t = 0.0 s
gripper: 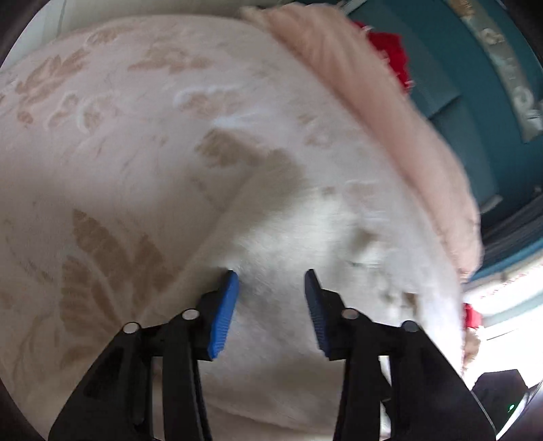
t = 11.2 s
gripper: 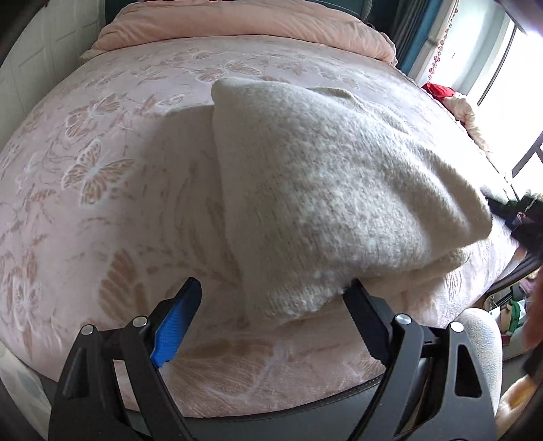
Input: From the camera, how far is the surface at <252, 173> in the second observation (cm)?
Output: 12.3 cm
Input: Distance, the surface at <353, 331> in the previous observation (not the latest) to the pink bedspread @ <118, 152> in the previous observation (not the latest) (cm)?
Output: 17.8 cm
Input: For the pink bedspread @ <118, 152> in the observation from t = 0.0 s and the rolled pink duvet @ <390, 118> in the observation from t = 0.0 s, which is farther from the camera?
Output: the rolled pink duvet
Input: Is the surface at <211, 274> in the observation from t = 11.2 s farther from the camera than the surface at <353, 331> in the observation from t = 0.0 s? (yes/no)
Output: yes
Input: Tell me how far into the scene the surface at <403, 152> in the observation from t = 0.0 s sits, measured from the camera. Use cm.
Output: 53.5 cm
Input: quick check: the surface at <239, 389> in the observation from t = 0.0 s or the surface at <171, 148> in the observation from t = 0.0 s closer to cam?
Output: the surface at <239, 389> in the observation from t = 0.0 s
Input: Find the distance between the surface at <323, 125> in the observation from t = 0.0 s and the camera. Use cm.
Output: 32.6 cm
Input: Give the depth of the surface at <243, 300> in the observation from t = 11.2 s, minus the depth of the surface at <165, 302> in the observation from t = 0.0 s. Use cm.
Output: 2.7 cm
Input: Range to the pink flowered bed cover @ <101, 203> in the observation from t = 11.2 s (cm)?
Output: 14.4 cm
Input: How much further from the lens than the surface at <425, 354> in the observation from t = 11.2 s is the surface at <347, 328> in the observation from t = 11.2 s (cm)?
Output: 8.3 cm
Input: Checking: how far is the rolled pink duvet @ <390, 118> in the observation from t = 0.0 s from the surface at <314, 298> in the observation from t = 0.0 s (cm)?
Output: 61.5 cm
